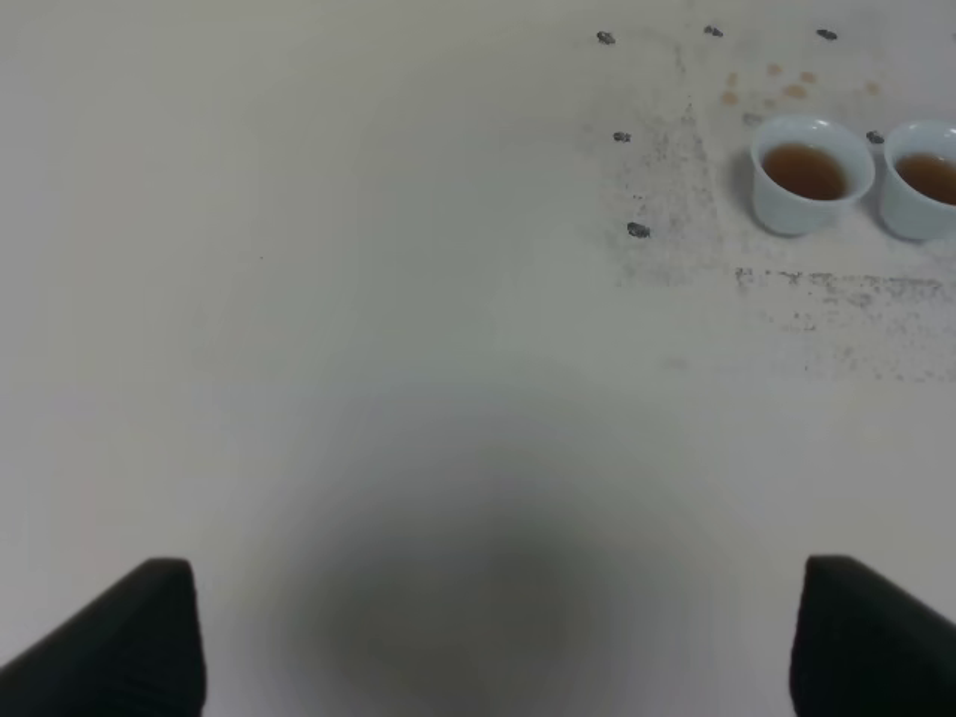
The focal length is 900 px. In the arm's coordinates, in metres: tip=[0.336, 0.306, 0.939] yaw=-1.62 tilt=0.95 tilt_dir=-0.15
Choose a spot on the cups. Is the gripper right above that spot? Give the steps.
Cups: at (808, 171)
Going straight down, the gripper lands: below the picture
Offset right in the picture: about 0.199 m
Offset up in the picture: about 0.294 m
Picture right, in the arm's axes = (cos(yaw), sin(yaw)) = (cos(-1.62), sin(-1.62)) = (-0.049, -0.999)
Picture up, in the arm's axes = (-sin(yaw), cos(yaw)) = (0.999, -0.049)
Move = offset right * picture right + offset up * picture up = 0.199 * (-0.049, -0.999) + 0.294 * (0.999, -0.049) = (0.284, -0.213) m
New position = tip + move = (0.336, 0.306) + (0.284, -0.213) = (0.620, 0.093) m
Length of the move = sqrt(0.284^2 + (-0.213)^2) = 0.355 m
Lined up (within 0.02 m)? 0.355 >= 0.02, so no
